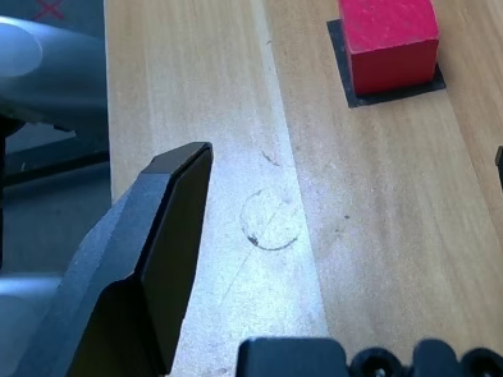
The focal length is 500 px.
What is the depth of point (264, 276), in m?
0.22
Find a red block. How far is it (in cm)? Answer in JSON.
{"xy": [387, 10], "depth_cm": 22.2}
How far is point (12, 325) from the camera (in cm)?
34.5
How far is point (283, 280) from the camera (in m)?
0.22
